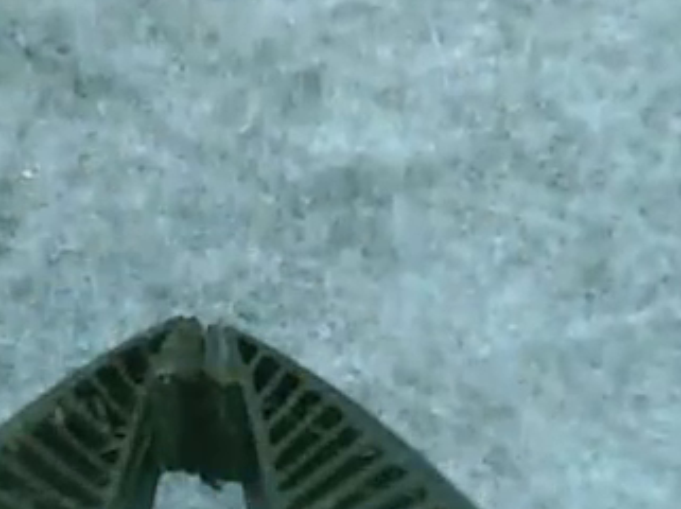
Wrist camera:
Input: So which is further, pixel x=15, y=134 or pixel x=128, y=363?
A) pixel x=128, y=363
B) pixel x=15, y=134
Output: B) pixel x=15, y=134
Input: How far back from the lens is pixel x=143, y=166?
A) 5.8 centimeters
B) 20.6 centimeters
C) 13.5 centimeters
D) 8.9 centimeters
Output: C) 13.5 centimeters
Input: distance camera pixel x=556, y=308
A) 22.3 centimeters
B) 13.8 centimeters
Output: B) 13.8 centimeters
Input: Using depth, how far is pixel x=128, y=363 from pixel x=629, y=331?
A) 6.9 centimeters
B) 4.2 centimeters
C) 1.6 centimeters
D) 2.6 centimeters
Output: A) 6.9 centimeters
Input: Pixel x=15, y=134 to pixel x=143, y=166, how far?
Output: 1.9 centimeters
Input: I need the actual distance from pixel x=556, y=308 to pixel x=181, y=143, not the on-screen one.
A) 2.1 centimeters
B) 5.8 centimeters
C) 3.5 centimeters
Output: B) 5.8 centimeters
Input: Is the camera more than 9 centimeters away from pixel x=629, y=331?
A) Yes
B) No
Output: A) Yes
